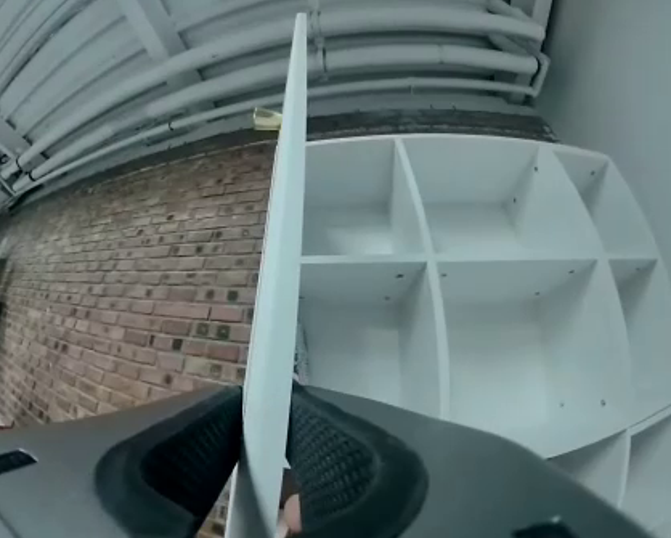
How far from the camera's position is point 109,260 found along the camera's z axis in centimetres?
79.2

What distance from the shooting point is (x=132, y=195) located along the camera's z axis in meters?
0.97

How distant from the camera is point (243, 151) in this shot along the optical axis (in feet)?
3.36

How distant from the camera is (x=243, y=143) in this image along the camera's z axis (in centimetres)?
105.2

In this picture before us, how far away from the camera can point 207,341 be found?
0.65 metres

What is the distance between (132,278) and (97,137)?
102.8 cm

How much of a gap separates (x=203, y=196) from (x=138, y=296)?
50.0 cm

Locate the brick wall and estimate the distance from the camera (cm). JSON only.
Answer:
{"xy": [127, 291], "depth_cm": 72.2}

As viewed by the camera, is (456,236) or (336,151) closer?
(336,151)

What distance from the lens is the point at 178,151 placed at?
1091 millimetres

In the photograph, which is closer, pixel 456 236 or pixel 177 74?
pixel 456 236

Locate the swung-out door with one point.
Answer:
(275,275)

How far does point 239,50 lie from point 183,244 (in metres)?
0.84

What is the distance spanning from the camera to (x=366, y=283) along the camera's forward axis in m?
0.45

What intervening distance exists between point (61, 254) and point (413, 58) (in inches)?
80.40

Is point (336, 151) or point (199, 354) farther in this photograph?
point (199, 354)

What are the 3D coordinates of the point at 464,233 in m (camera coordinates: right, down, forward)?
(0.367, -0.097, 0.683)

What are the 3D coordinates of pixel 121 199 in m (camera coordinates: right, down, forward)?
(-1.145, -0.394, 0.965)

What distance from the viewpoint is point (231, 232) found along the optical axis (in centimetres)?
81.7
